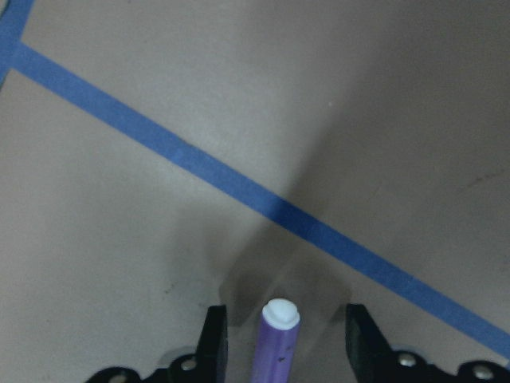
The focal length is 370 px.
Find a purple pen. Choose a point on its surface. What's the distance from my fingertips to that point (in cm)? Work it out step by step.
Where the fingertips would meet: pixel (285, 325), depth ≈ 16.0 cm
Purple pen: pixel (279, 329), depth ≈ 14.3 cm
Ahead = object depth − fingertip depth = 14.3 − 16.0 = -1.7 cm
Right of the fingertips ≈ -0.4 cm
Down from the fingertips ≈ -0.5 cm
Total distance = √(ahead² + right² + down²) = √((-1.7)² + (-0.4)² + (-0.5)²) = 1.8 cm
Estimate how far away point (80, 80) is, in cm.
13.1
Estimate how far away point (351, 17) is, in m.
0.12
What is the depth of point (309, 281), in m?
0.15
